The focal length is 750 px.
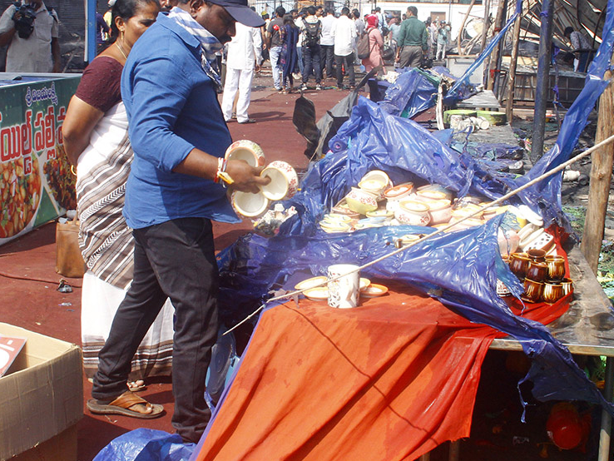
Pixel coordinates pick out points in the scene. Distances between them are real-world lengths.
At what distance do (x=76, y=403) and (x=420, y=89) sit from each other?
6.22 metres

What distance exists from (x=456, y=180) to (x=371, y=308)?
1.64 m

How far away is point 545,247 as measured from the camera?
128 inches

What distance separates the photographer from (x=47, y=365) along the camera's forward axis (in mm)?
2741

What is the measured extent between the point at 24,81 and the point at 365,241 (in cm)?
430

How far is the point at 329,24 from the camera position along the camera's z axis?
696 inches

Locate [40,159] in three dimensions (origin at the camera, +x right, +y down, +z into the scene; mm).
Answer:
(-2190, -585, 6162)

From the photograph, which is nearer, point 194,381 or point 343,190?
point 194,381

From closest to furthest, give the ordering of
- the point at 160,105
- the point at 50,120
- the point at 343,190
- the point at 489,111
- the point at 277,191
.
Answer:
the point at 160,105 < the point at 277,191 < the point at 343,190 < the point at 50,120 < the point at 489,111

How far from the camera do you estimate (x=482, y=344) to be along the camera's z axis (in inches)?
98.0

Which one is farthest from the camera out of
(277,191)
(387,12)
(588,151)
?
(387,12)

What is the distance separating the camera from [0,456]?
2.63m

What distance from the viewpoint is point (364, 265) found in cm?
254

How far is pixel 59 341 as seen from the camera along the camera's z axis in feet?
9.68

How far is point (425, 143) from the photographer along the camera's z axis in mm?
4348

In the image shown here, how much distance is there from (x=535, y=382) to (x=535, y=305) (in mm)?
298

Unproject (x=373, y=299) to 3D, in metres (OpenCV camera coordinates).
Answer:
(0.24, 0.25, 2.77)

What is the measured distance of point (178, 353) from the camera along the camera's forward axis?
2.92 meters

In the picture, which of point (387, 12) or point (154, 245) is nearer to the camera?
point (154, 245)

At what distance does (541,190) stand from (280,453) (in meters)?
2.21

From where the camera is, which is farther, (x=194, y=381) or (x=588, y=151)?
(x=194, y=381)

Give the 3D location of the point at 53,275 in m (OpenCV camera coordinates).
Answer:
(-1.77, 0.32, 5.24)

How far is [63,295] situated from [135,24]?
2.05m
